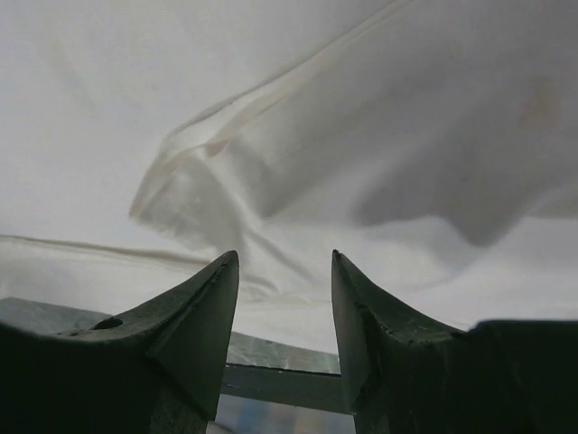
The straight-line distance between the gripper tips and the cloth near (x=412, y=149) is 67 millimeters.
